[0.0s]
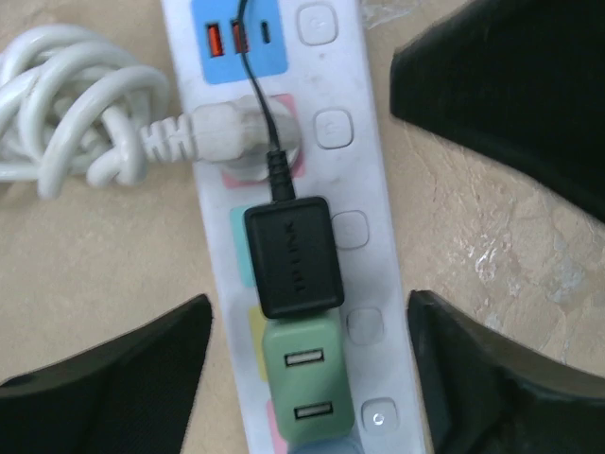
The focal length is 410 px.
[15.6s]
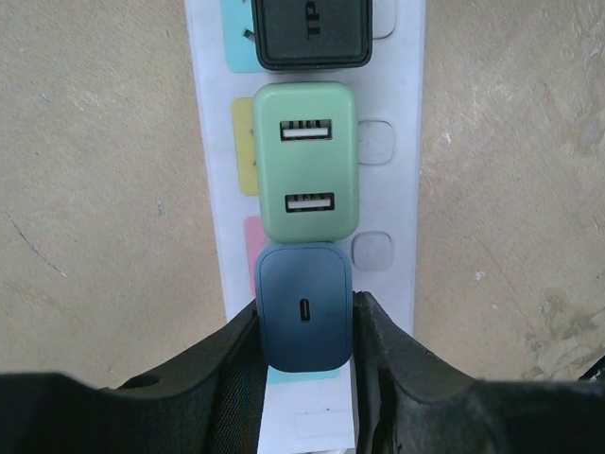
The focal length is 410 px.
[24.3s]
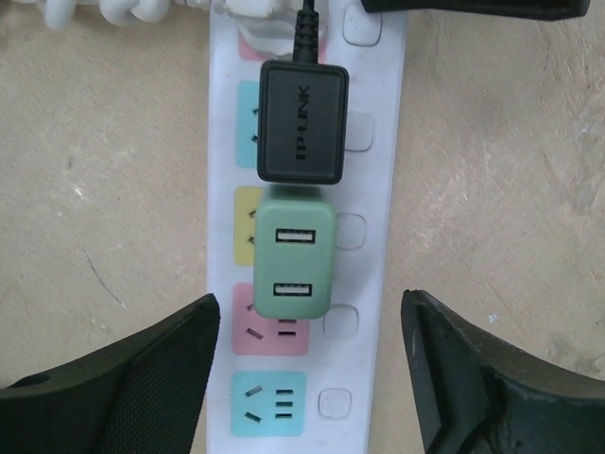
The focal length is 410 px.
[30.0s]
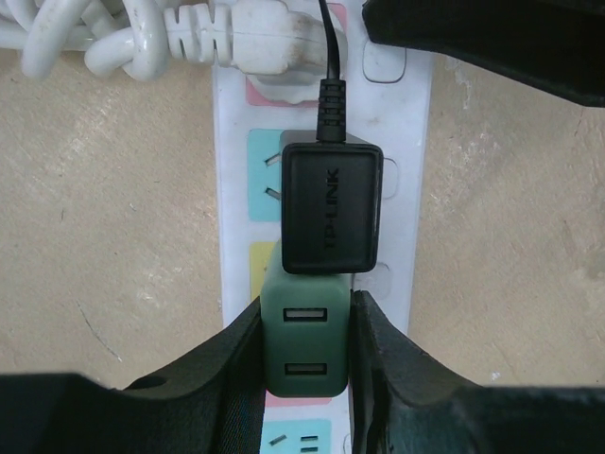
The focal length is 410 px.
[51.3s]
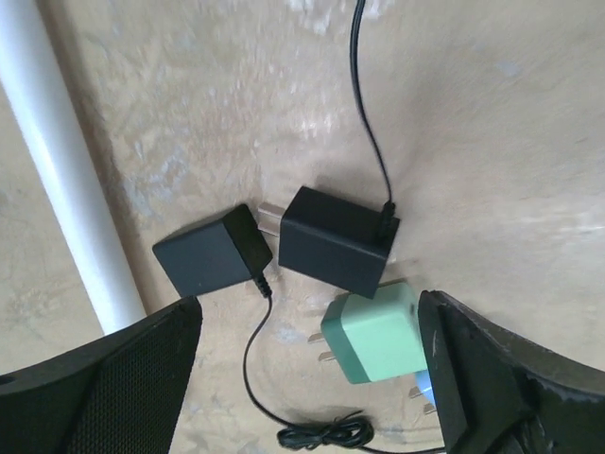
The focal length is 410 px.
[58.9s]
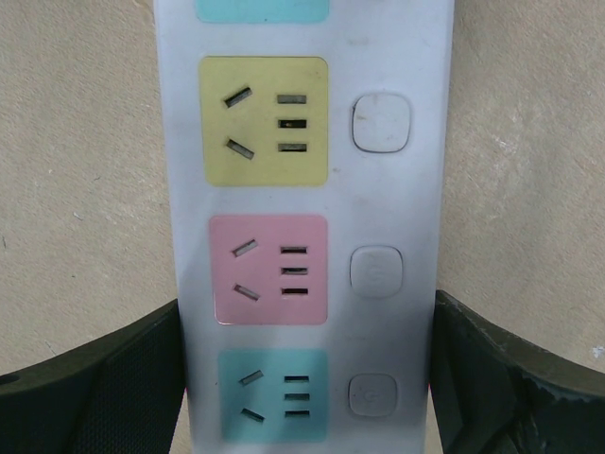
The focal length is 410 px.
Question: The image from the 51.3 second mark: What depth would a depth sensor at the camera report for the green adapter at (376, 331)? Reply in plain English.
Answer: 7.5 in.

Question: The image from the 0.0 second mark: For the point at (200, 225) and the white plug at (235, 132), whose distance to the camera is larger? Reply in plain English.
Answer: The point at (200, 225) is the farther one.

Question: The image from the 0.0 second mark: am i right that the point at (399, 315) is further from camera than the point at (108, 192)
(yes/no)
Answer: No

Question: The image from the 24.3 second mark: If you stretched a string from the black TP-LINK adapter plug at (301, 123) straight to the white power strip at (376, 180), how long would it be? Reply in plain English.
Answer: 2.5 in or so.

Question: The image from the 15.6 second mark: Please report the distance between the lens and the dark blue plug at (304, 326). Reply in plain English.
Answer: 5.0 in, roughly.

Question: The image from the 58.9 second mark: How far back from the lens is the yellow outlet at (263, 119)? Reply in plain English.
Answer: Maybe 4.3 in.

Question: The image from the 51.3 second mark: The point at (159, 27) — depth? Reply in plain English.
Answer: The point at (159, 27) sits about 7.7 in away.

